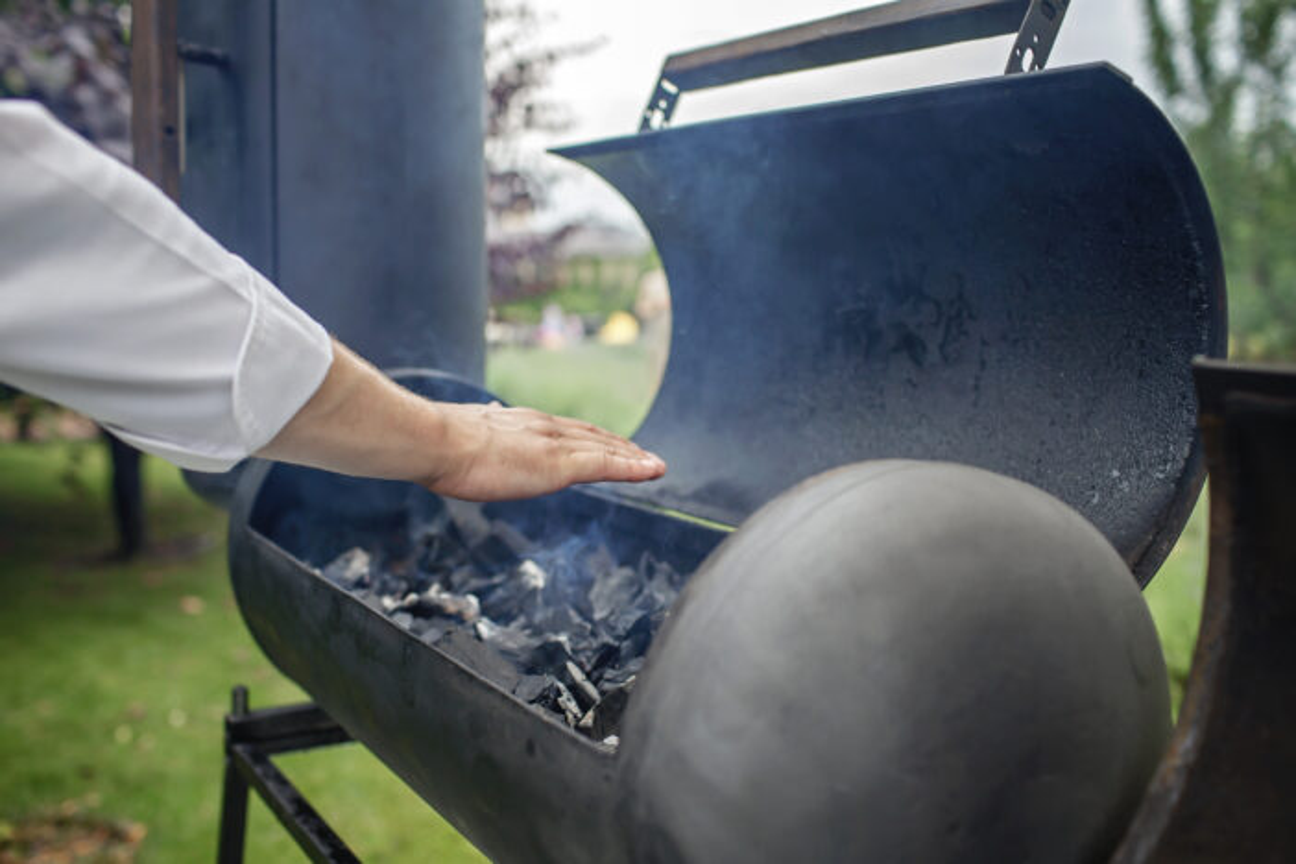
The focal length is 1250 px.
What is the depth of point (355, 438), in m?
0.711
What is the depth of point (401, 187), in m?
1.410
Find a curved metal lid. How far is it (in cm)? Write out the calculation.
Position in the image: (936, 298)
Endpoints: (560, 154), (1224, 320)
Span in the image = sqrt((1224 - 560)**2 + (320 - 154)**2) = 684 px
Actual span ~ 53.0 cm
Depth = focal length * actual span / span in the image = 1250 * 53.0 / 684 = 96.9 cm
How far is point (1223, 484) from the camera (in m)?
0.553
